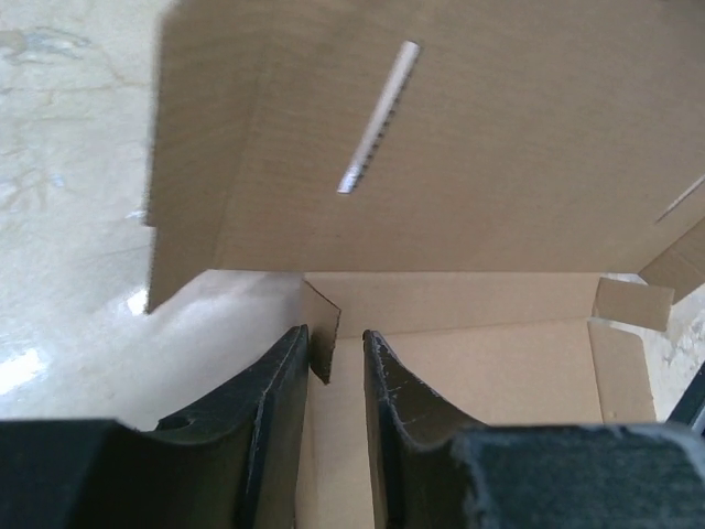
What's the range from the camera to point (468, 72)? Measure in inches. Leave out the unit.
4.8
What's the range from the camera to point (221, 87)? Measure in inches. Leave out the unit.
4.0
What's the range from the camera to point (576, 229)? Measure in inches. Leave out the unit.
8.3
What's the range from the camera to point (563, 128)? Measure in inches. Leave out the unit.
5.9
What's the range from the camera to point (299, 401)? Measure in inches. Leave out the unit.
5.0
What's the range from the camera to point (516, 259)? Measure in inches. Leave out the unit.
8.5
